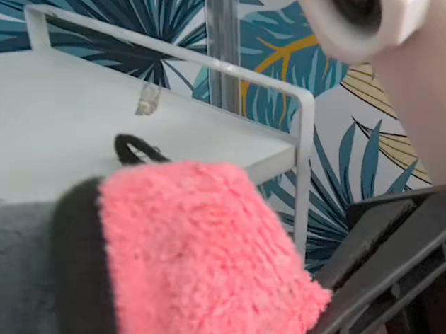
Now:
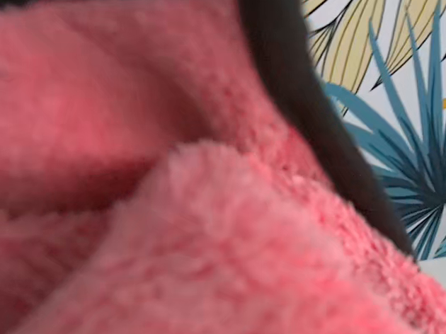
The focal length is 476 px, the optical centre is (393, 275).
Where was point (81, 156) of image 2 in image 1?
out of view
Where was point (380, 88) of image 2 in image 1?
out of view
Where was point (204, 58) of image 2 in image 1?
out of view
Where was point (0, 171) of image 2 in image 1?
out of view
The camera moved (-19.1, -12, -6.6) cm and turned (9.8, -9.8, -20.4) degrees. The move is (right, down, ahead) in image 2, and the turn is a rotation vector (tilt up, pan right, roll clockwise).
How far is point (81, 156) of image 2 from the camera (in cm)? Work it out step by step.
Same point in image 1: out of view, so can't triangulate
Depth ≈ 6.3 cm
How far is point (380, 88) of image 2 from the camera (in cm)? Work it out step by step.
Same point in image 1: out of view, so can't triangulate
Depth ≈ 54.8 cm
